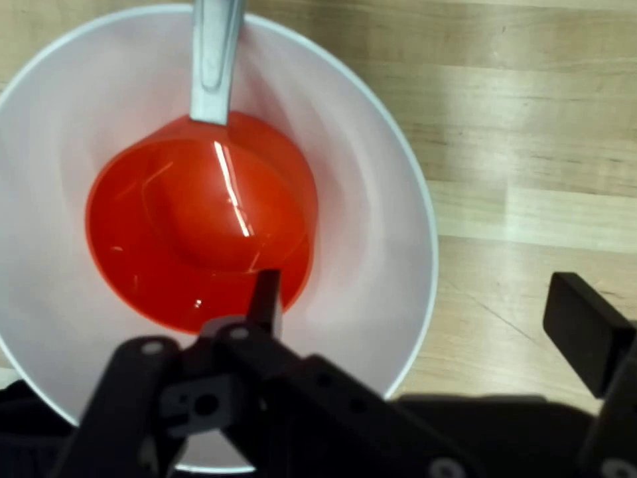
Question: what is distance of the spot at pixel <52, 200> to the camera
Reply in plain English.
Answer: The camera is separated from the spot at pixel <52, 200> by 21.1 centimeters.

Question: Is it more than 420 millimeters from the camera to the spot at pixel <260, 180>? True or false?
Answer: False.

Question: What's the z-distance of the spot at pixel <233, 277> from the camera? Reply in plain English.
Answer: The range from the camera to the spot at pixel <233, 277> is 23.1 centimeters.

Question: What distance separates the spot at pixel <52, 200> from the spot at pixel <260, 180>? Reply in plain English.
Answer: The 3D distance between the spot at pixel <52, 200> and the spot at pixel <260, 180> comes to 8.9 centimeters.

